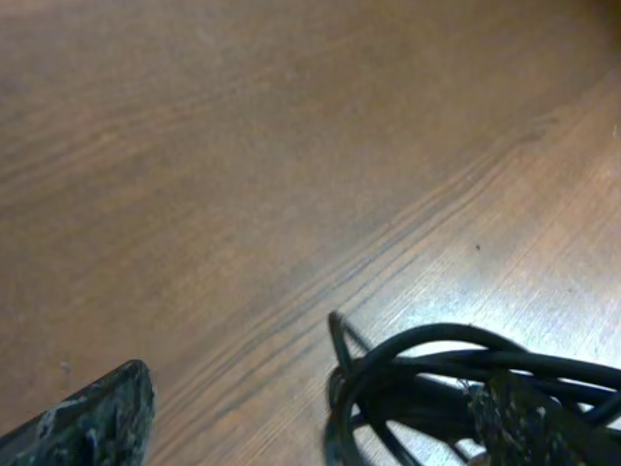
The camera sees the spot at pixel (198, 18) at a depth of 325 mm.
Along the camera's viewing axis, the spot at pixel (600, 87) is 567 mm out.
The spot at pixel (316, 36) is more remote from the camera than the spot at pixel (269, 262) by 77 mm.
